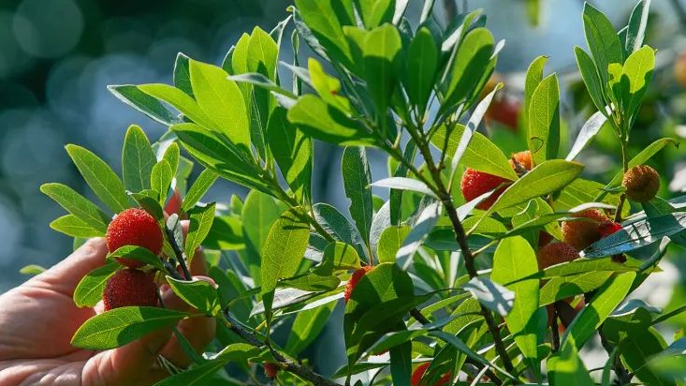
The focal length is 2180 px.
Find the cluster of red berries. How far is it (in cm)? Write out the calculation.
Location: (132, 274)
Edges: (129, 305), (137, 207)
Apparent span = sqrt((137 - 129)**2 + (305 - 207)**2) = 98 px
Real span ~ 5.0 cm
Distance = focal length * real span / apparent span = 2180 * 5.0 / 98 = 111.2 cm
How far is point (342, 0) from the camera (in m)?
1.054
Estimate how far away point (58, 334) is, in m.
1.432
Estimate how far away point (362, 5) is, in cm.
105.8
